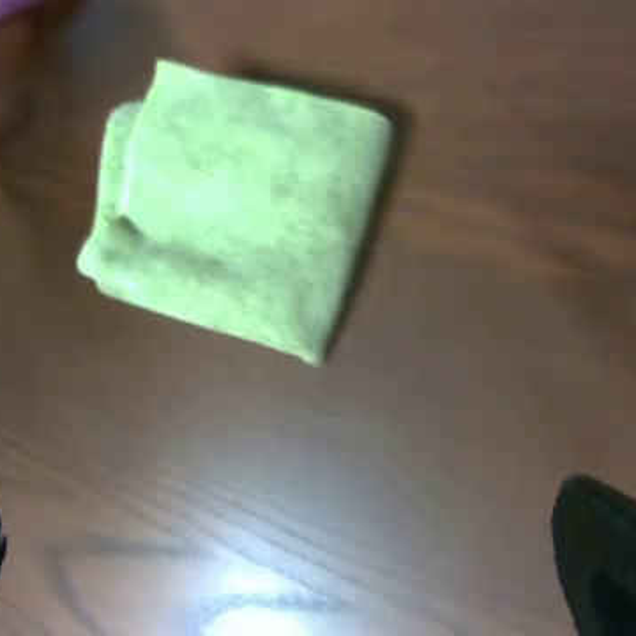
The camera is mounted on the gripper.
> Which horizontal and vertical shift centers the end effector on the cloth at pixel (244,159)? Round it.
Left: 0.01 m / up: 0.02 m.
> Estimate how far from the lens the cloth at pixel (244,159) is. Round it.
About 0.30 m.
